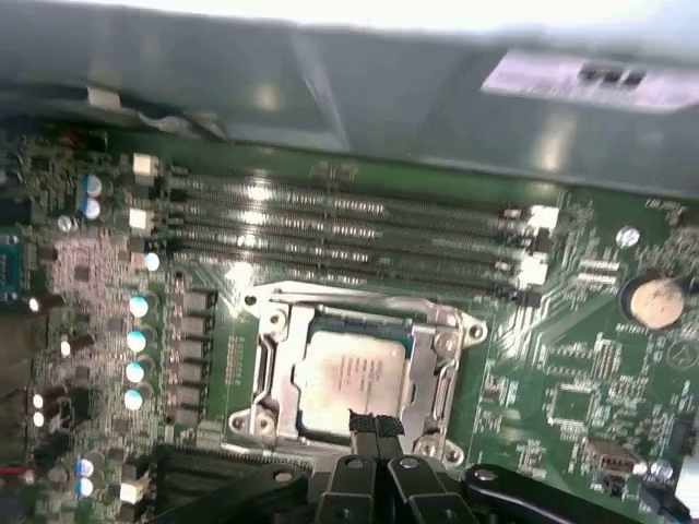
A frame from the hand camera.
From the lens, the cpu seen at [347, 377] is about 17.8 centimetres away.
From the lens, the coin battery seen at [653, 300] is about 16.8 centimetres away.
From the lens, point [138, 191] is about 16.2 centimetres away.
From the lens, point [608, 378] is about 18.0 centimetres away.
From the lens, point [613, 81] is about 6.0 centimetres away.
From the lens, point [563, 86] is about 6.5 centimetres away.
